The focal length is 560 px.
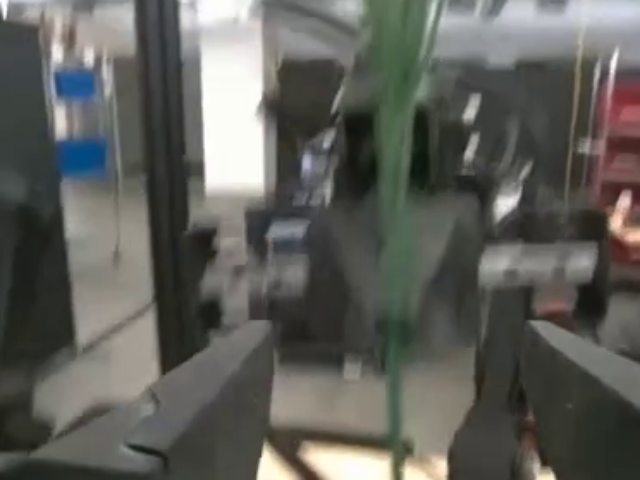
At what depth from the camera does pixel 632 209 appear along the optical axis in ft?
9.848

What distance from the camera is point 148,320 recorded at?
3.595 m

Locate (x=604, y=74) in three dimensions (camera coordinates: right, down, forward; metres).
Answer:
(2.086, -1.209, 3.949)

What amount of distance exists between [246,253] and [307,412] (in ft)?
7.858

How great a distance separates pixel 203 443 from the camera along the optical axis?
0.067m

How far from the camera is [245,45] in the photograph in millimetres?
4813

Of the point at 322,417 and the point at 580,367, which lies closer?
the point at 580,367

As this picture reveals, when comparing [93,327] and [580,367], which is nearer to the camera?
[580,367]

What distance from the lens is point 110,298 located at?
3.937m

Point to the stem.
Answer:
(394,193)

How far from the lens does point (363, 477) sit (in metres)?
0.752

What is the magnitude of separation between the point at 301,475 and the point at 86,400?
2.341 metres

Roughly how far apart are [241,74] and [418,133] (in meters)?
4.868

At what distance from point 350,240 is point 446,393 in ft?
8.532

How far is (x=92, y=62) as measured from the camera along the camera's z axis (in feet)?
14.113

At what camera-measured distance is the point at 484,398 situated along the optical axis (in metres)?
0.595

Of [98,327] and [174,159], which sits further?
[98,327]

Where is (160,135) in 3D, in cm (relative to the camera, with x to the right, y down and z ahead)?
(-16.1, -10.7, 57.4)
